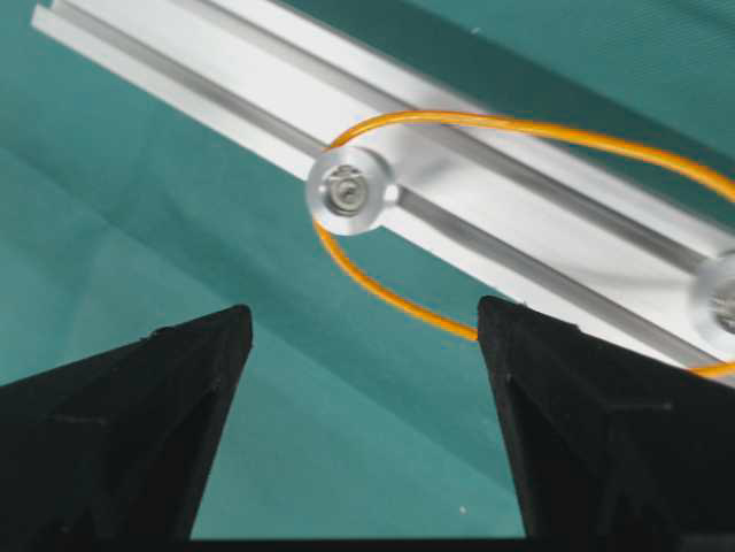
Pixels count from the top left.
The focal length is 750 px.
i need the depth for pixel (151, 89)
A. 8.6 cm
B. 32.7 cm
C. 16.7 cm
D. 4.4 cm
B.

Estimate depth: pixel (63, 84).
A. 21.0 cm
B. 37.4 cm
B.

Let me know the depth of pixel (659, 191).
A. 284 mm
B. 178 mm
A.

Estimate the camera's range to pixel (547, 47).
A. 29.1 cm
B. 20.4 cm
A.

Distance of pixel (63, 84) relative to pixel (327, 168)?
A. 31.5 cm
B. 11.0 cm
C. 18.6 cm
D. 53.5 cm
C.

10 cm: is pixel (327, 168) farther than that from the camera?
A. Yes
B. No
A.

